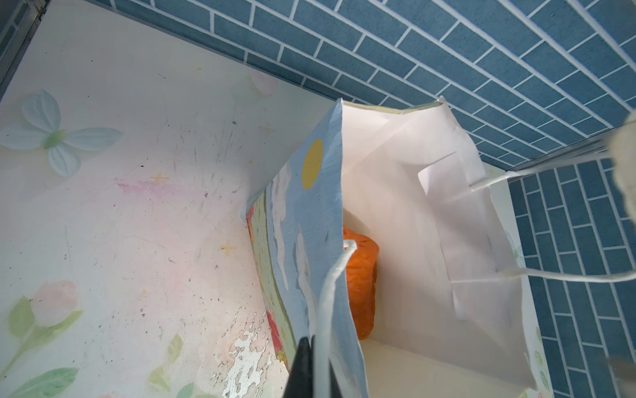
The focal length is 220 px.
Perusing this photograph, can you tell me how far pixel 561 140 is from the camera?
2.002 ft

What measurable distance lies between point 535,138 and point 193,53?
2.804ft

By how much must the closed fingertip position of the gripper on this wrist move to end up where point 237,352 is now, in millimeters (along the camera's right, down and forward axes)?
(-101, 128, 224)

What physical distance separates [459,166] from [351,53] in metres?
0.359

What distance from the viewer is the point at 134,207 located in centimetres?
31.3

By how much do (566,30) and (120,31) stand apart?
0.730 metres

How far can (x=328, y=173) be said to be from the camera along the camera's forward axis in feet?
0.401

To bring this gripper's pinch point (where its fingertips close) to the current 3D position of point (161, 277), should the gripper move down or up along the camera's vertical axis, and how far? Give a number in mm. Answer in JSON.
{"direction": "down", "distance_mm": 25}

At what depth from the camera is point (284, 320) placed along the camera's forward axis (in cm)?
22.5

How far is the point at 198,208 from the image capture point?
13.52 inches

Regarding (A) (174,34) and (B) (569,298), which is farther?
(B) (569,298)

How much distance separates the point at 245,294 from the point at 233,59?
0.410 metres

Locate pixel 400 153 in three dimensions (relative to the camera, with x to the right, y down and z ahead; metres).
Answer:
(0.082, -0.054, 0.202)

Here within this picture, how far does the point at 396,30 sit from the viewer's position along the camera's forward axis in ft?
1.262

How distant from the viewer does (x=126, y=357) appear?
0.893 feet

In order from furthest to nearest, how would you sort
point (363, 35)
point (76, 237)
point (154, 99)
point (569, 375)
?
point (569, 375)
point (363, 35)
point (154, 99)
point (76, 237)

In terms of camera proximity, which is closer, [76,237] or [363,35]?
[76,237]

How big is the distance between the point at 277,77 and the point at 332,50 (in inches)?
4.87

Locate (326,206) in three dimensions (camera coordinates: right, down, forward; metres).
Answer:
(0.009, -0.005, 0.122)

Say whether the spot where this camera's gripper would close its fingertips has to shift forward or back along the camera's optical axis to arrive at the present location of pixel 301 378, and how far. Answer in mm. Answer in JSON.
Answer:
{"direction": "back", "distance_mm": 24}

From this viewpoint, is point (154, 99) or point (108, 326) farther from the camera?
point (154, 99)

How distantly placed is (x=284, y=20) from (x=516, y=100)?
52.3 centimetres

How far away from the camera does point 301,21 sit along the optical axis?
1.265 feet

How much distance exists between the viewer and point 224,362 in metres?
0.309

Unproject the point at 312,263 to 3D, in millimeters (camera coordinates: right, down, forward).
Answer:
(2, 27, 137)

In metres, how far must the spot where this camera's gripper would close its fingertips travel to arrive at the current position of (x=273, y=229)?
0.137

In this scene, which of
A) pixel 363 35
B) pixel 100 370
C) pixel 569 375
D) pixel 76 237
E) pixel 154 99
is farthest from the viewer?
pixel 569 375
